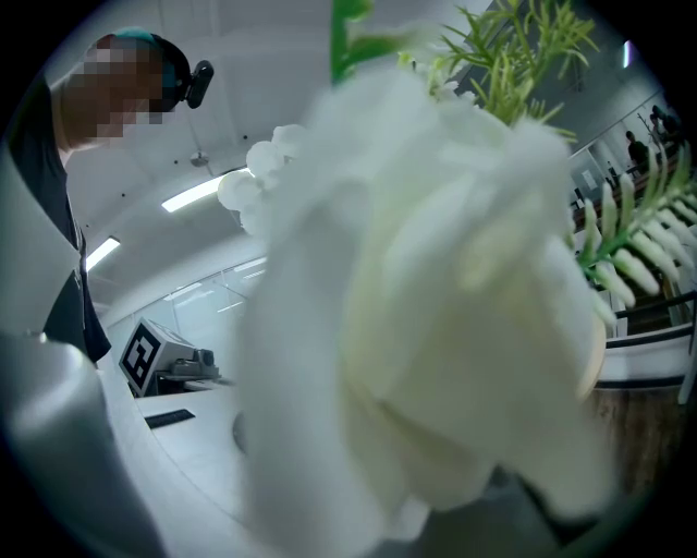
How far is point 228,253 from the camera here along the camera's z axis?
2.420 m

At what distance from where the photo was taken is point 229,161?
70.35 inches

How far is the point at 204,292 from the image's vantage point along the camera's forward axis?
2.200 meters

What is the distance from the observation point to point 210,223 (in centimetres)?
240.0

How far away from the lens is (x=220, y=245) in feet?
7.914

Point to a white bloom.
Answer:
[436, 327]

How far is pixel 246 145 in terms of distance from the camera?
1754mm

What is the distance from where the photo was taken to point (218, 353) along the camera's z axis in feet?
6.749

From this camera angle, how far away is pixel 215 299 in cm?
222.8
